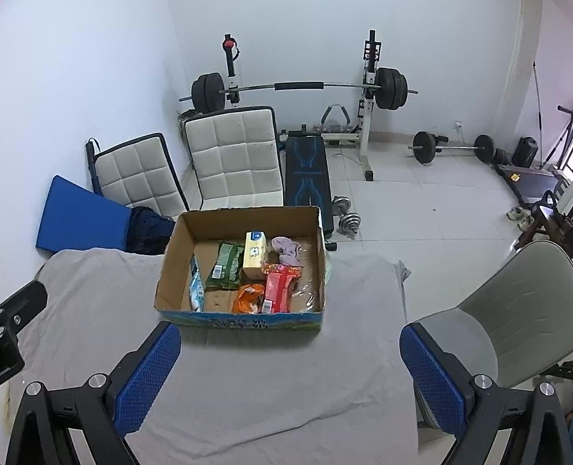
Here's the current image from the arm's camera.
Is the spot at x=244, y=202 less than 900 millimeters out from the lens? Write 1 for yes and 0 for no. 0
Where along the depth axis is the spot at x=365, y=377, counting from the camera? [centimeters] 43.3 centimeters
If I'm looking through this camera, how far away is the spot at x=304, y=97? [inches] 72.5 inches
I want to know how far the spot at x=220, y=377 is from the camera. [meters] 0.449 meters
